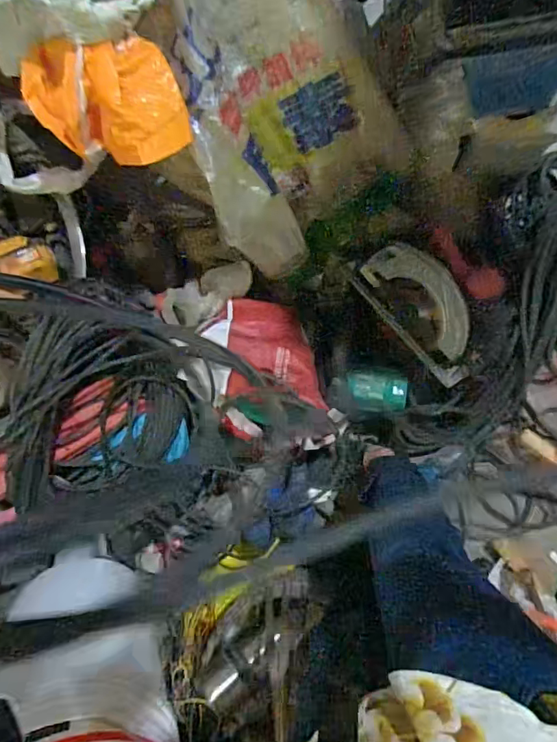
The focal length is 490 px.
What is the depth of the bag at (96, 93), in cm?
65.2
